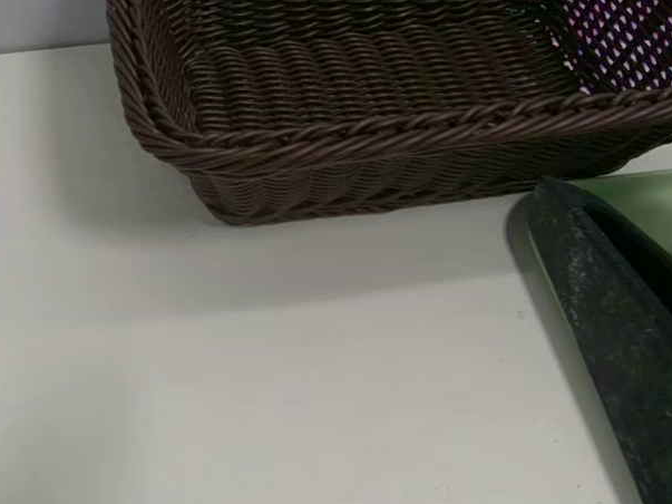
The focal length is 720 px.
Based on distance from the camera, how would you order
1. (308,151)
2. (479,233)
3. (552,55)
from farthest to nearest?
(552,55) → (479,233) → (308,151)

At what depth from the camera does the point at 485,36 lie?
46.6cm

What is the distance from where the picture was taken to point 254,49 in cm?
44.1

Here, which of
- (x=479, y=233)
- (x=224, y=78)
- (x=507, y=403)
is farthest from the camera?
(x=224, y=78)

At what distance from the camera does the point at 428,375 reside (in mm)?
345

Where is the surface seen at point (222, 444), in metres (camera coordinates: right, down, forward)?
(-0.050, 0.084, 0.314)

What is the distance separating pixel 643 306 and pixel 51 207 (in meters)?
0.34

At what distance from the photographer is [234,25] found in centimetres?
43.4

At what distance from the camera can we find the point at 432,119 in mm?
299

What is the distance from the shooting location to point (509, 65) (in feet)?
1.49

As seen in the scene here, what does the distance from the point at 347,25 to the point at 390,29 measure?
28 millimetres

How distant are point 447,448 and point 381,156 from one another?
0.13 m

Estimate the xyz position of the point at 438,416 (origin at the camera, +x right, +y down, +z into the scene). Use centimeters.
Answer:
(4.3, 7.2, 33.5)

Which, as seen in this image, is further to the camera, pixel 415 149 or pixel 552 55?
pixel 552 55

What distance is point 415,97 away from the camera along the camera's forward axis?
431 mm

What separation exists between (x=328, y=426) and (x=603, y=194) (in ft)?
0.64

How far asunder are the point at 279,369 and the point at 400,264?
0.09 m

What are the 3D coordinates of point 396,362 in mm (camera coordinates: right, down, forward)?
(26, 51, 347)

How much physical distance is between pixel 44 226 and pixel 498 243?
23.8 centimetres

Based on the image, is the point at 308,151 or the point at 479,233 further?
the point at 479,233

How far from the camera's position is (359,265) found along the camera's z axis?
0.37m

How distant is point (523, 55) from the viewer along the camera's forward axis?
46.0 cm
